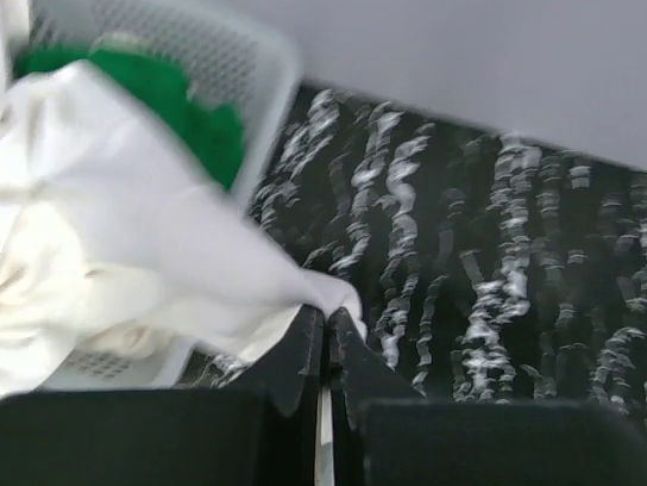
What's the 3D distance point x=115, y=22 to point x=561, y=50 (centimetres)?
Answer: Estimated: 42 cm.
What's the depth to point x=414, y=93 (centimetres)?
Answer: Its depth is about 53 cm.
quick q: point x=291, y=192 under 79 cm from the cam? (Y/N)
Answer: Y
